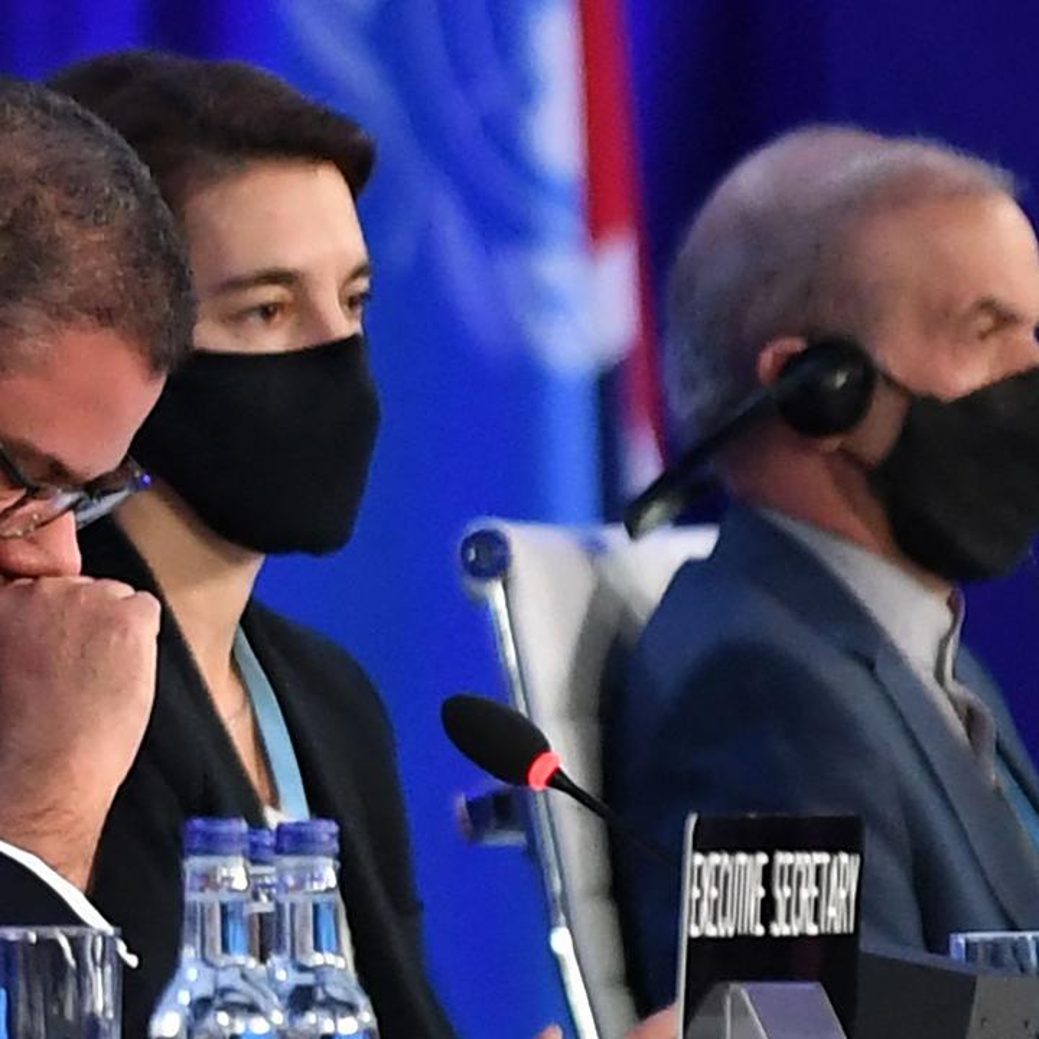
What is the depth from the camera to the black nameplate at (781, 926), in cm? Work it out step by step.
Edge pixels: (691, 816), (691, 1038)
True size across the view ≈ 9.6 cm
Apparent size = 1038 - 816 = 222 px
Focal length ≈ 14740 px
Depth = focal length * true size / apparent size = 14740 * 9.6 / 222 = 637.4 cm
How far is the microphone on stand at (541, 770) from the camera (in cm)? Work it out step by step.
Edge pixels: (439, 718), (664, 854)
True size across the view ≈ 11.8 cm
Apparent size = sqrt((664 - 439)^2 + (854 - 718)^2) = 263 px
Depth = focal length * true size / apparent size = 14740 * 11.8 / 263 = 661.3 cm
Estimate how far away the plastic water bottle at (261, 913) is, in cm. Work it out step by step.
Edge pixels: (259, 827), (270, 980)
True size across the view ≈ 6.6 cm
Apparent size = sqrt((270 - 259)^2 + (980 - 827)^2) = 153 px
Depth = focal length * true size / apparent size = 14740 * 6.6 / 153 = 635.8 cm
